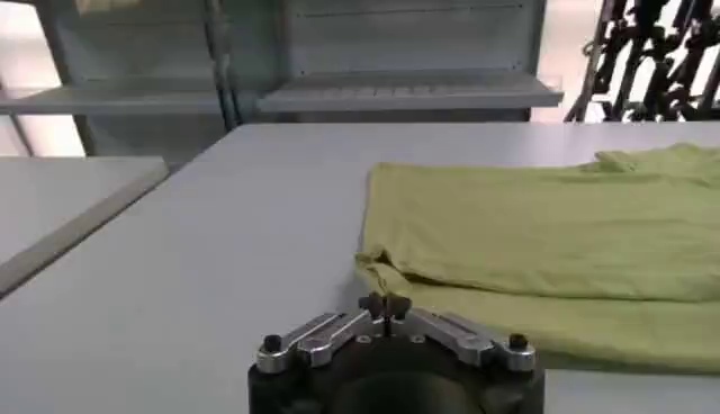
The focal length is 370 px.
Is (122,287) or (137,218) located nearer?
(122,287)

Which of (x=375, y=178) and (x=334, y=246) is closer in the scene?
(x=334, y=246)

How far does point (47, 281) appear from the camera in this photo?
1.024 feet

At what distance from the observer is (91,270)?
0.324m

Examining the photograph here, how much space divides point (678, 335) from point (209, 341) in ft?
0.984

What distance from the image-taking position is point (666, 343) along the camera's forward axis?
22.3 cm

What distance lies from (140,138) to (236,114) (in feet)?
2.763

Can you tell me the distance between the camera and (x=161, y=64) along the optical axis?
4.927 ft

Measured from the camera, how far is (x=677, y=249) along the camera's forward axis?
1.011 feet

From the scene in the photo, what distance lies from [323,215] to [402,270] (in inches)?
5.17

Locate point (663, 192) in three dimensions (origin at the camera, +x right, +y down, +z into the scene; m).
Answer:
(0.327, -0.020, 0.398)

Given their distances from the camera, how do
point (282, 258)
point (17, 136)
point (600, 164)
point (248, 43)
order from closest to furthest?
point (282, 258), point (600, 164), point (248, 43), point (17, 136)

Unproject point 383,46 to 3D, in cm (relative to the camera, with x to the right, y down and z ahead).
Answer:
(8.1, -61.0, 136.9)

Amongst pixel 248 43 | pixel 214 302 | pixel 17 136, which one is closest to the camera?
pixel 214 302

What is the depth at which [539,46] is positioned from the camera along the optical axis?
4.255 ft

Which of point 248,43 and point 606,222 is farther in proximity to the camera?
point 248,43

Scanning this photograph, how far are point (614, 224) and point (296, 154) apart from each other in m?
0.406

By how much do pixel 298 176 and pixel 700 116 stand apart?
1.332 m

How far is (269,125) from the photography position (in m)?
0.687

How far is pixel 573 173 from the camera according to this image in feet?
1.435

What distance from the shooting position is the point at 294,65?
143.0cm

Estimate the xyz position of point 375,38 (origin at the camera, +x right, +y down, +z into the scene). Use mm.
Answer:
(51, -634, 1358)

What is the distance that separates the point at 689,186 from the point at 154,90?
1530 millimetres
